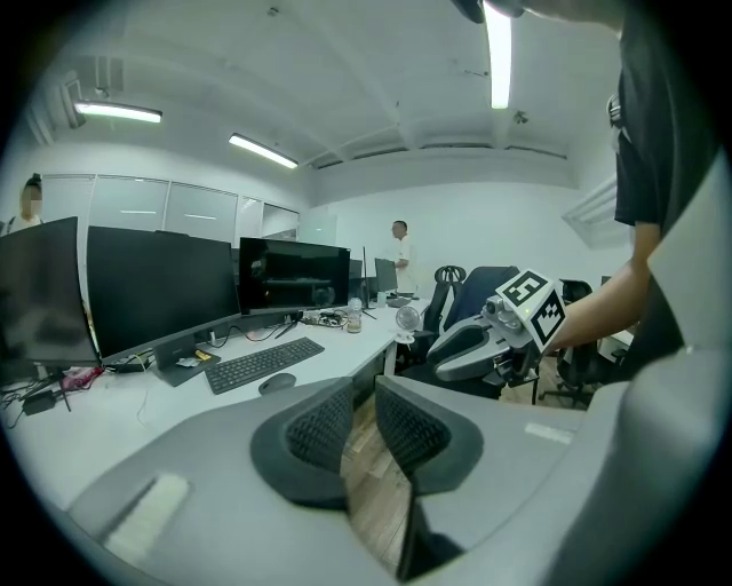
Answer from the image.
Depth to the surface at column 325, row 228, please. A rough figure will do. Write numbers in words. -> three hundred sixty-five centimetres
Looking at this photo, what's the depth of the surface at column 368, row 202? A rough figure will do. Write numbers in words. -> three hundred twenty-two centimetres
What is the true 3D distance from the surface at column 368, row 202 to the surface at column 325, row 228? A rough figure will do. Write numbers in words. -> one hundred twelve centimetres
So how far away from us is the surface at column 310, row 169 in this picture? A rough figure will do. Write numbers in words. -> three hundred sixty-six centimetres
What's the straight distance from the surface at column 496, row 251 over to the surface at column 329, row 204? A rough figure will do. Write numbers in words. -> three hundred forty-four centimetres
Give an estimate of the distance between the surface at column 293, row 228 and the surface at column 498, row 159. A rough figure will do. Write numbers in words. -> four hundred thirty-four centimetres
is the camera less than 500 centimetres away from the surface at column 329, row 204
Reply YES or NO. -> YES
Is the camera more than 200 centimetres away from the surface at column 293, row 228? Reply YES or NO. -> YES
